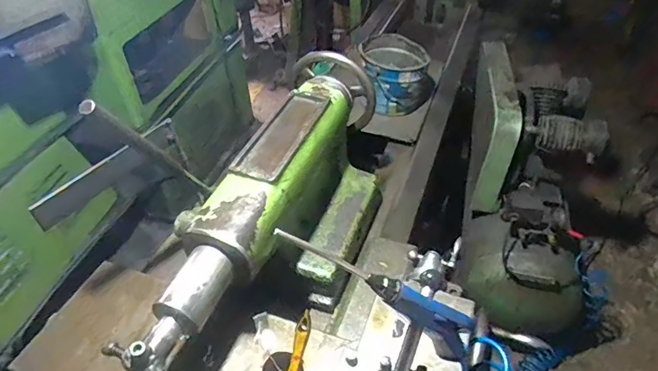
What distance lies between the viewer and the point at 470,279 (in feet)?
4.49

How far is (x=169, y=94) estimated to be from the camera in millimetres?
1917

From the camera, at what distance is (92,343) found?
714 mm

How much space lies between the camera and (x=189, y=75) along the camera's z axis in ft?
6.79

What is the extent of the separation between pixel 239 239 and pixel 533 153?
1.08 metres

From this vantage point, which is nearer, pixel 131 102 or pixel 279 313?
pixel 279 313

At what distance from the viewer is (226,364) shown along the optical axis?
0.68 m

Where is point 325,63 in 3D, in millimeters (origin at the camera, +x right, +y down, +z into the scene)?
(-7, -241, 901)

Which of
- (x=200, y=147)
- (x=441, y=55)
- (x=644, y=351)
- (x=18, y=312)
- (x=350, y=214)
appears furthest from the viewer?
(x=200, y=147)

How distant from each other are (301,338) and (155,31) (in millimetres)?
1617

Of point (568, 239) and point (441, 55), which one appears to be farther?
point (441, 55)

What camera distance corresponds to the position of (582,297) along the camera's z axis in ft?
4.53

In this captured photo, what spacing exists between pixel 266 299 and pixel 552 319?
3.505ft

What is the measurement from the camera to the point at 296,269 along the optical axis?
2.712ft

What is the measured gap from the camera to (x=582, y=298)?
137.3 centimetres

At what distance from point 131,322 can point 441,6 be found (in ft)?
8.13

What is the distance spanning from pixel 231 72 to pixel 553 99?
1.51m

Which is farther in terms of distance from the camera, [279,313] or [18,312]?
[18,312]

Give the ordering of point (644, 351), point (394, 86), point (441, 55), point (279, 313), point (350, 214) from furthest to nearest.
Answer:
point (441, 55)
point (644, 351)
point (394, 86)
point (350, 214)
point (279, 313)

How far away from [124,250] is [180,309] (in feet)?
5.11

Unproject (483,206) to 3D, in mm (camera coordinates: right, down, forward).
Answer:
(480, 66, 1418)

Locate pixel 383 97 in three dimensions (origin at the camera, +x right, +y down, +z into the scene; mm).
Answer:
(152, -245, 1274)

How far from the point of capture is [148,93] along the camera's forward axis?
1.89 metres
